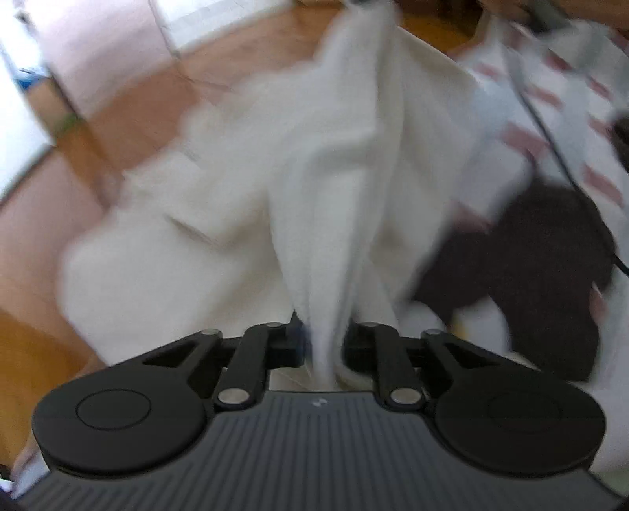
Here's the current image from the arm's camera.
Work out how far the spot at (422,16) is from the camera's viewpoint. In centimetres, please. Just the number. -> 66.4
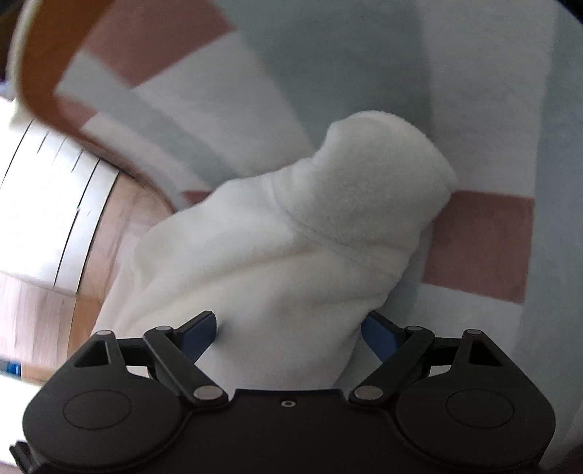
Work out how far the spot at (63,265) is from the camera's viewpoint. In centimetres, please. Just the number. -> 90.5
